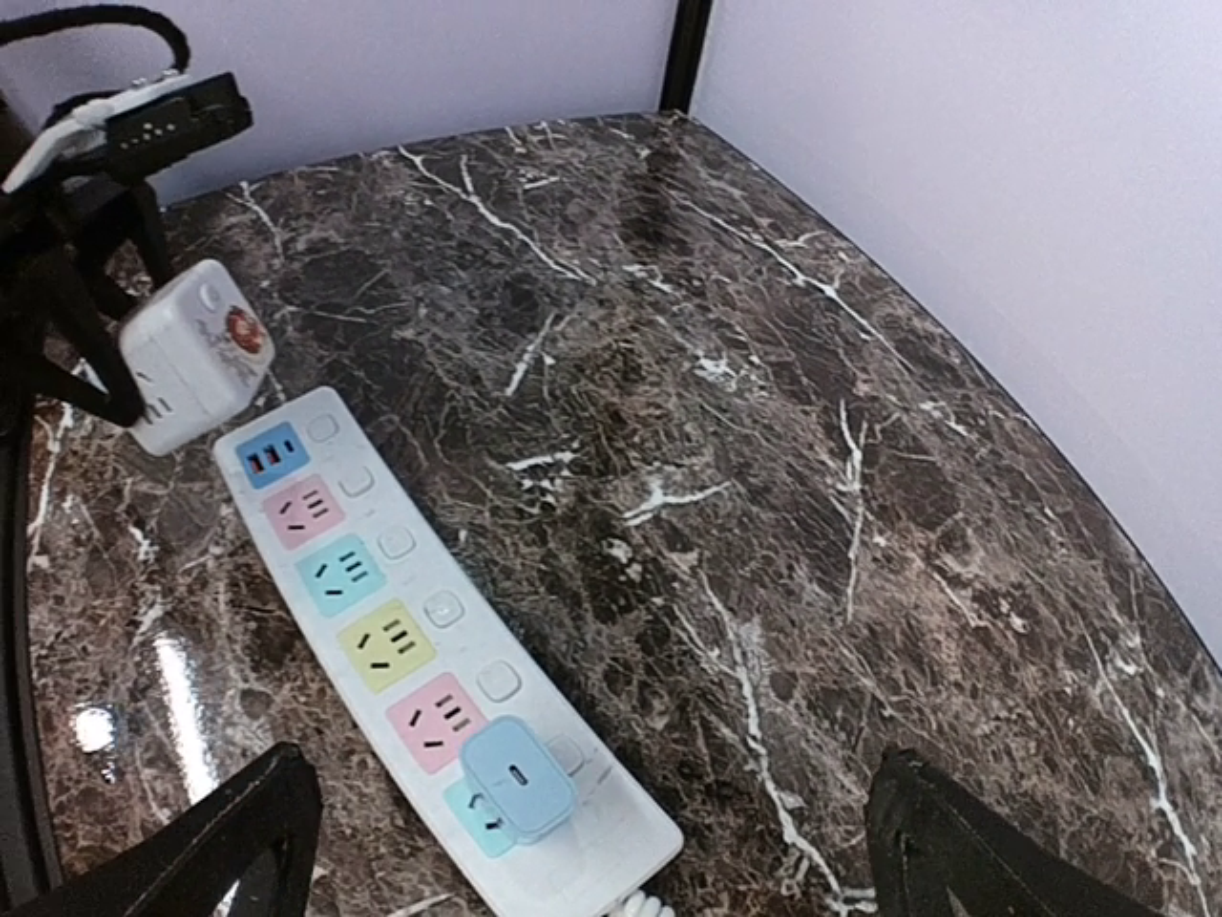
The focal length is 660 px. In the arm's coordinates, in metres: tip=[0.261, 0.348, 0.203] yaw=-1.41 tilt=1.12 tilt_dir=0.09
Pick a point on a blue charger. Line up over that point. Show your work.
Blue charger: at (510, 768)
Spot straight below the gripper: (540, 856)
Gap right in the image ≈ -0.013 m
Gap up in the image ≈ 0.027 m
Image right, in the arm's axes = (cos(yaw), sin(yaw)) = (cos(-1.41), sin(-1.41)) = (0.160, -0.987)
Image up, in the arm's axes = (-sin(yaw), cos(yaw)) = (0.987, 0.160)
Move = gap right × image right + gap up × image up = -0.013 × (0.160, -0.987) + 0.027 × (0.987, 0.160) = (0.025, 0.017) m
Target = tip + move = (0.261, 0.348) + (0.025, 0.017) = (0.286, 0.365) m
Length of the move = √(0.025² + 0.017²) = 0.030 m
Lined up before moving (within 0.02 m)? 0.030 ≥ 0.02, so no
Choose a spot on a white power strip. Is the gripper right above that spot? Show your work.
White power strip: at (426, 677)
Spot straight below the gripper: (540, 856)
Gap right in the image ≈ -0.050 m
Gap up in the image ≈ 0.073 m
Image right, in the arm's axes = (cos(yaw), sin(yaw)) = (cos(-1.41), sin(-1.41)) = (0.160, -0.987)
Image up, in the arm's axes = (-sin(yaw), cos(yaw)) = (0.987, 0.160)
Move = gap right × image right + gap up × image up = -0.050 × (0.160, -0.987) + 0.073 × (0.987, 0.160) = (0.064, 0.061) m
Target = tip + move = (0.261, 0.348) + (0.064, 0.061) = (0.325, 0.409) m
Length of the move = √(0.064² + 0.061²) = 0.088 m
Lined up (within 0.02 m)? 0.088 ≥ 0.02, so no
